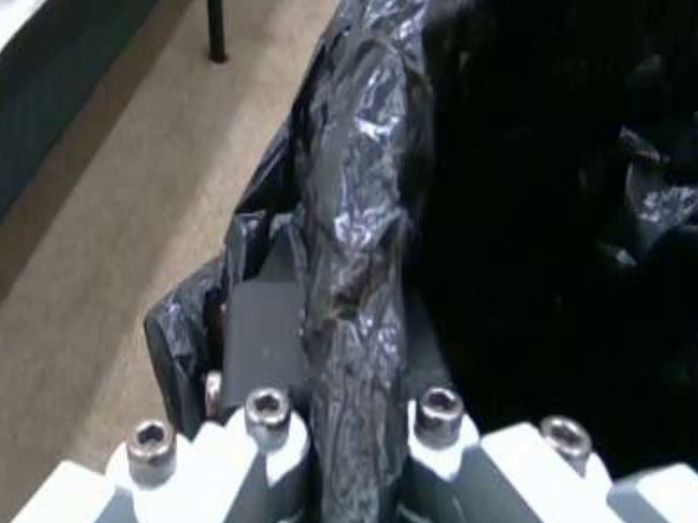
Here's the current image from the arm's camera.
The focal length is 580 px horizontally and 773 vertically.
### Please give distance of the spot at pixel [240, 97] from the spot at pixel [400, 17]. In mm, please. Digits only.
779

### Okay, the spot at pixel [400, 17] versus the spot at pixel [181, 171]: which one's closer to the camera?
spot at pixel [400, 17]

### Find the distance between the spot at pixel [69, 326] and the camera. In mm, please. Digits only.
601

